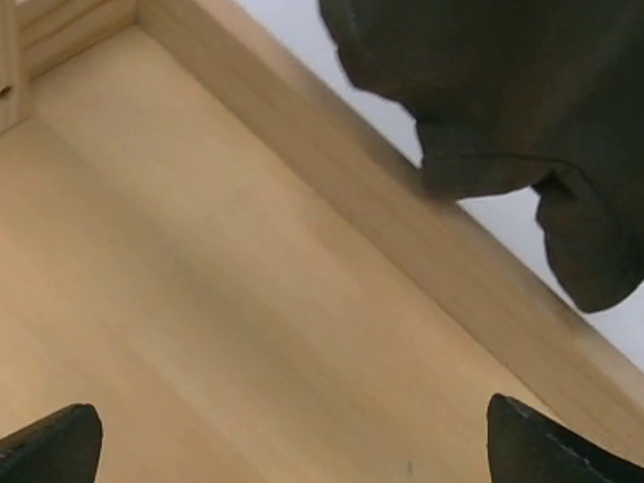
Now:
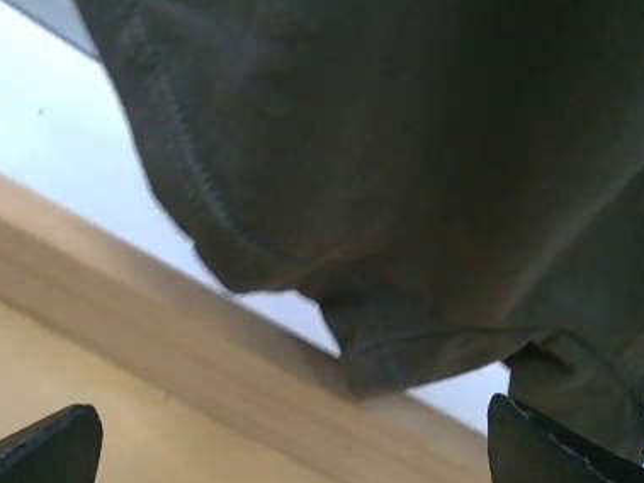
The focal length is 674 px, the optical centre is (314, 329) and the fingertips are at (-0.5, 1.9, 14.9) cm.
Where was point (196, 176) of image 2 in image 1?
[345, 2]
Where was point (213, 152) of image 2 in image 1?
out of view
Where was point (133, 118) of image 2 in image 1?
out of view
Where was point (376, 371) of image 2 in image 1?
[444, 178]
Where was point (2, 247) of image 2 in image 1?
[230, 59]
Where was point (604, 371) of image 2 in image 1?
[601, 206]
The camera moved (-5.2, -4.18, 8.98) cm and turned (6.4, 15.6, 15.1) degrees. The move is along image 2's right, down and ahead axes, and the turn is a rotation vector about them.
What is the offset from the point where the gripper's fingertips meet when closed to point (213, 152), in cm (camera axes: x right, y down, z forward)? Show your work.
Match in image 1: out of view, so can't triangulate
Depth by eye ≈ 14.8 cm
Right of the camera = (x − centre x) × depth / focal length = (213 − 314) × 14.8 / 674 = -2.2 cm
Down from the camera = (y − centre y) × depth / focal length = (152 − 329) × 14.8 / 674 = -3.9 cm
From the fingertips = (right, down, depth) − fingertips = (-2.2, -3.9, 14.8) − (-0.5, 1.9, 14.9) = (-1.7, -5.8, -0.1) cm
Is that point where the fingertips would close? no
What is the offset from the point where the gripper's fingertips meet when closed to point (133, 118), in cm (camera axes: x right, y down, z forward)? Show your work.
Match in image 1: out of view, so can't triangulate
Depth by eye ≈ 15.2 cm
Right of the camera = (x − centre x) × depth / focal length = (133 − 314) × 15.2 / 674 = -4.1 cm
Down from the camera = (y − centre y) × depth / focal length = (118 − 329) × 15.2 / 674 = -4.8 cm
From the fingertips = (right, down, depth) − fingertips = (-4.1, -4.8, 15.2) − (-0.5, 1.9, 14.9) = (-3.6, -6.7, 0.3) cm
Is that point where the fingertips would close? no
